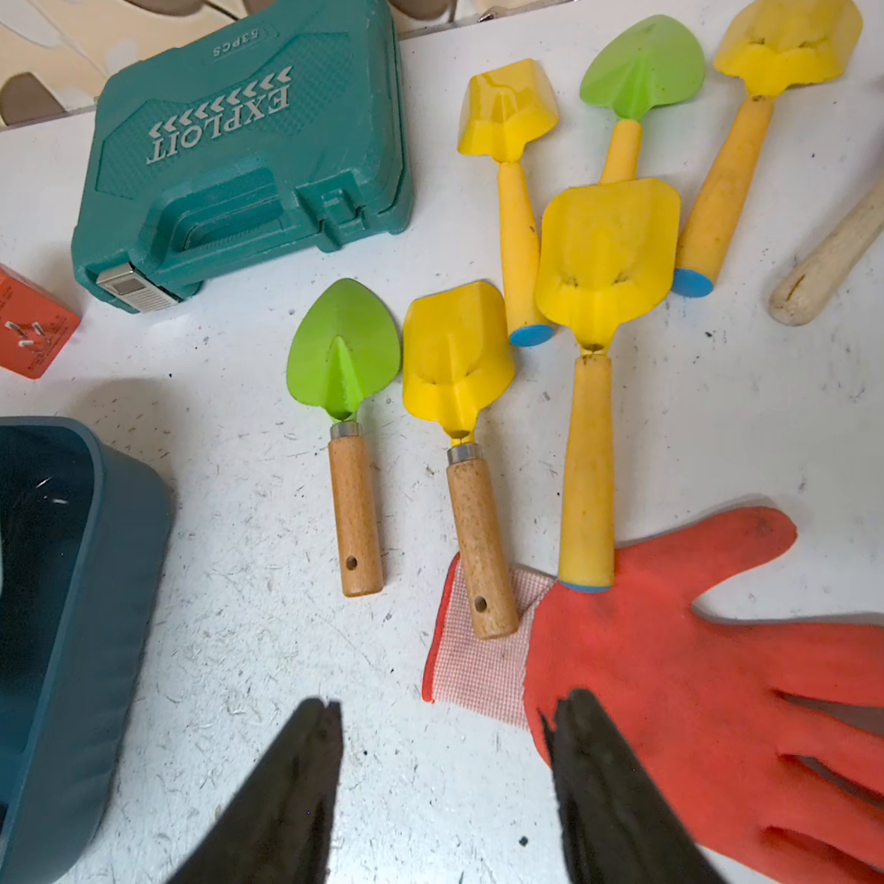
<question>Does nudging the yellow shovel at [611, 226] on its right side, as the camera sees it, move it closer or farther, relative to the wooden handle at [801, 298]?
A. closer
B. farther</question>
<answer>B</answer>
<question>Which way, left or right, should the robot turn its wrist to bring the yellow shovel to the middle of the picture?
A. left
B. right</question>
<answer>B</answer>
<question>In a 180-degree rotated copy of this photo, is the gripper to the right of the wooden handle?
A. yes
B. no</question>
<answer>A</answer>
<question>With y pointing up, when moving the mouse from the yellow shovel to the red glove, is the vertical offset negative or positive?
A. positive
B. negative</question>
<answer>B</answer>
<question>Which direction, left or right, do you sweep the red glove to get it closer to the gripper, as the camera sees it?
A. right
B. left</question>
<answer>B</answer>
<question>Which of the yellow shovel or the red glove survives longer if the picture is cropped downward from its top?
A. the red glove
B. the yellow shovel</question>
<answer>A</answer>
